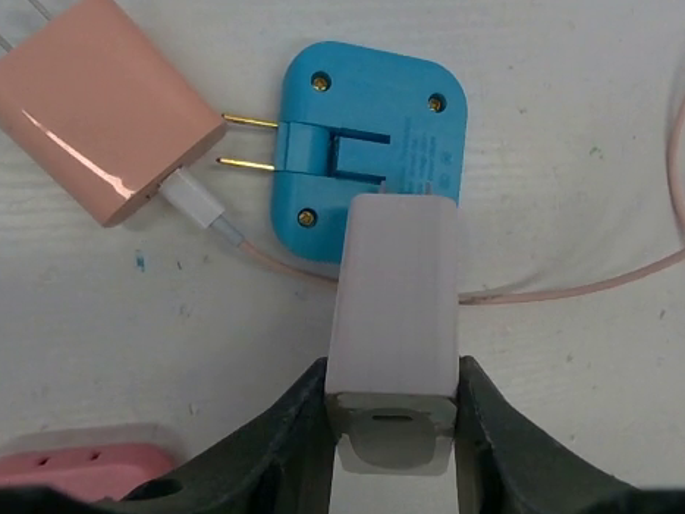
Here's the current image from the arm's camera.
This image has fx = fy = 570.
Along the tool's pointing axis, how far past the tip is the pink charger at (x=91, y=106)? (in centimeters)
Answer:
about 4.3 cm
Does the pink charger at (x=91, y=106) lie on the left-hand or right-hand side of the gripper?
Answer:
left
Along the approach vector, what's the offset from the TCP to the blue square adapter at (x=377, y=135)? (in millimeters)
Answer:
about 64 mm
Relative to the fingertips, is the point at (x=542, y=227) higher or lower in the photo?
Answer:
higher
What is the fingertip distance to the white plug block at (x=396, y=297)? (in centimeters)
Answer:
about 3.1 cm
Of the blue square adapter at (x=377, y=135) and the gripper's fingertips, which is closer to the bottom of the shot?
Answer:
the gripper's fingertips
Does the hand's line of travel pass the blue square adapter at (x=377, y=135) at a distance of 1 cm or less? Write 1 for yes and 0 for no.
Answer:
0
